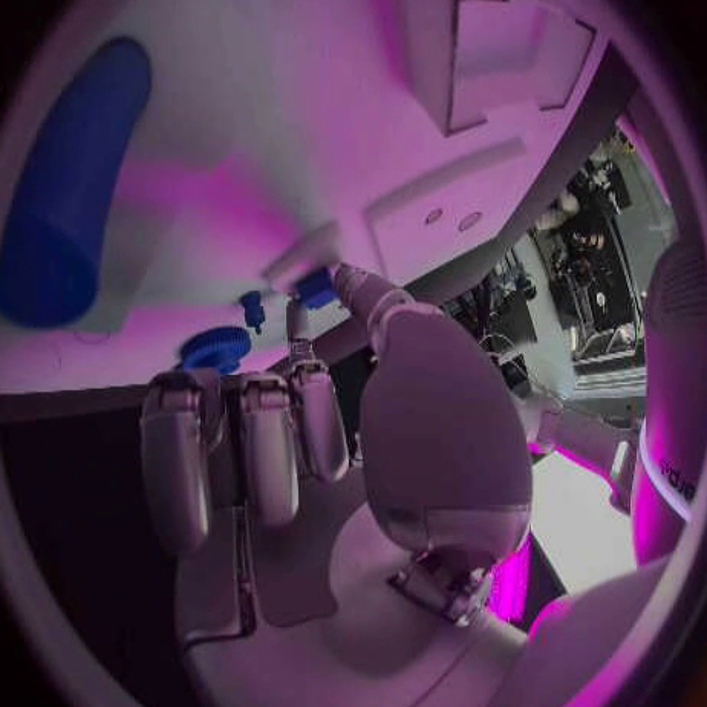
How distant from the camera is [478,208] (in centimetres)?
12.7

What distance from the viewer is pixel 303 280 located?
0.126 m

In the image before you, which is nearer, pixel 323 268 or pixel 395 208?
pixel 395 208

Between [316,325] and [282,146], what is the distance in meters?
0.188

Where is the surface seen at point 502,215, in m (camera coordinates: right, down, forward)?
(0.151, -0.112, 0.159)

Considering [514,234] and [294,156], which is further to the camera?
[514,234]

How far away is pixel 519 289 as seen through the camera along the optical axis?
1.116m

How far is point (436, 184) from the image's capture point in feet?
0.307

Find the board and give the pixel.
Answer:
[294,123]

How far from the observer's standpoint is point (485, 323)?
615 mm

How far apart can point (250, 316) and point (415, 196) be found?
0.374 ft

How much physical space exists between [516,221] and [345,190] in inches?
10.50

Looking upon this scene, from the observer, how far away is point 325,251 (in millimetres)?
111

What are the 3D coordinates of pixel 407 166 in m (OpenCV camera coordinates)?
(0.027, -0.074, 0.084)

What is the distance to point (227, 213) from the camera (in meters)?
0.066

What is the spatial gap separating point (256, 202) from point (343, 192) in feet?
0.132

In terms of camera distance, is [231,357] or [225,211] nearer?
[225,211]

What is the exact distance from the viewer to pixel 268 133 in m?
0.048
